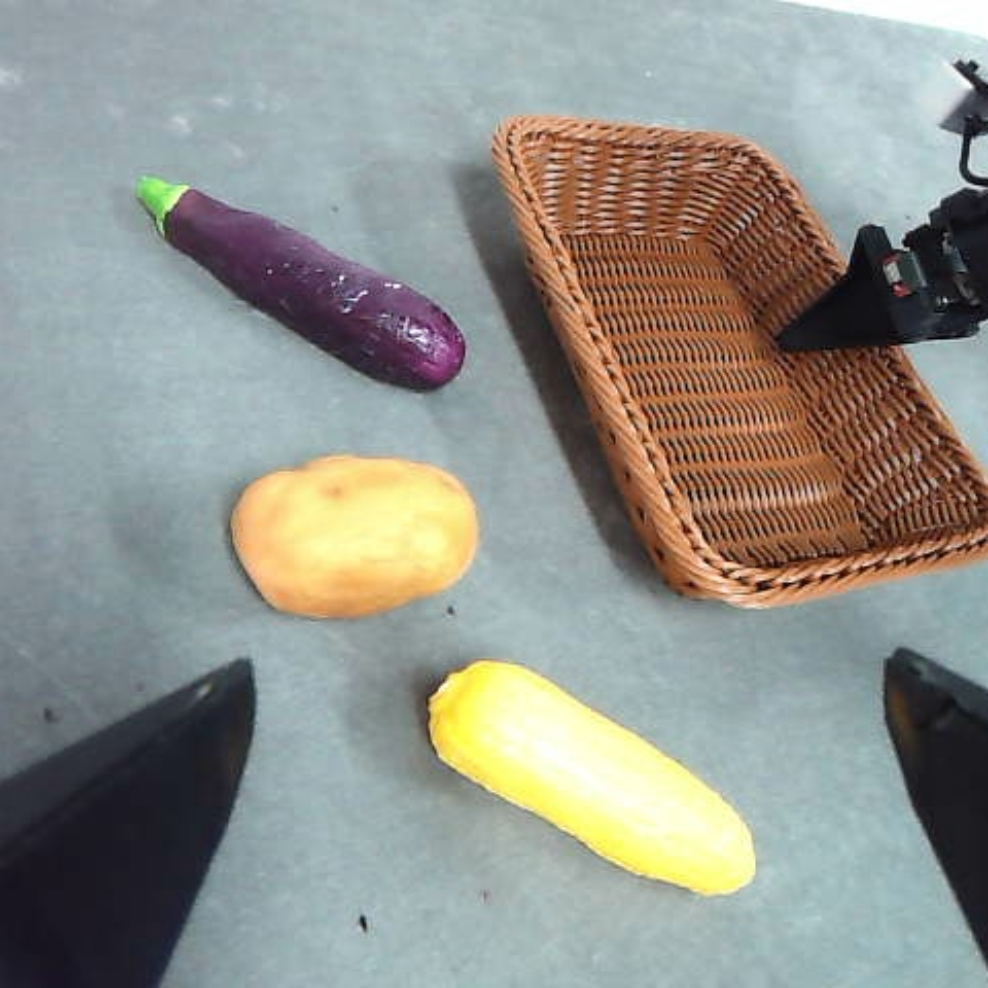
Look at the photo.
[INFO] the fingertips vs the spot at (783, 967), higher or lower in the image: Higher.
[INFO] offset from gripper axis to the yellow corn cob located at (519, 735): Left 1.8 centimetres and down 11.9 centimetres.
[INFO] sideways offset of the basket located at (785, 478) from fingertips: Right 11.4 centimetres.
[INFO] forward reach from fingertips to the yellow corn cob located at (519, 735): 15.8 centimetres.
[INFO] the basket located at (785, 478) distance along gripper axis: 36.0 centimetres.
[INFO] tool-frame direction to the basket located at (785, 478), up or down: Down.
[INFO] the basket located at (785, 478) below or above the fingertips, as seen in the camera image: Above.
